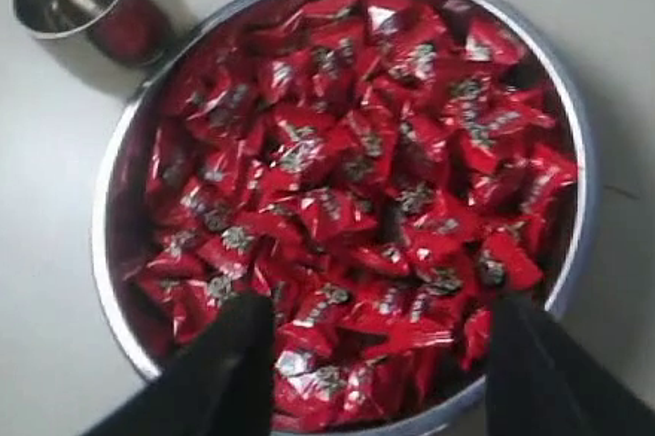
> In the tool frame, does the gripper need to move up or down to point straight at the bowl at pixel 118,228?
Down.
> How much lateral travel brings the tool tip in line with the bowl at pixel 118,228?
Left 12.5 centimetres.
